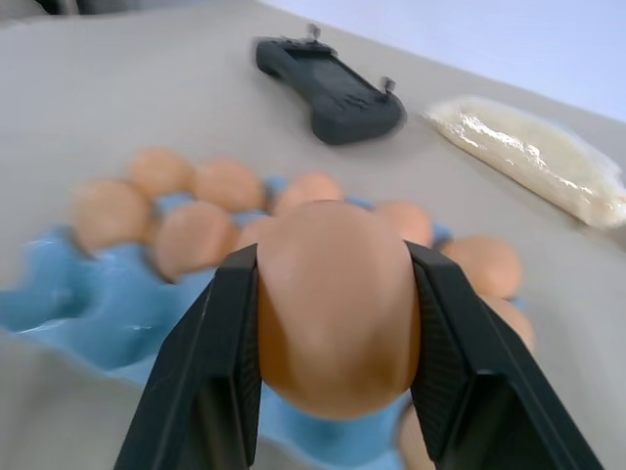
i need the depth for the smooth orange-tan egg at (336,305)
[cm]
7.1 cm
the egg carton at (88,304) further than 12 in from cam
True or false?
false
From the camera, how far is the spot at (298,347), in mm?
72 mm
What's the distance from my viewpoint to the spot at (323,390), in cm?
7.2 cm
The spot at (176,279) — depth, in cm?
17.9 cm
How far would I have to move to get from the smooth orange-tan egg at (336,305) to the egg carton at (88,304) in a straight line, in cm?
15.4 cm
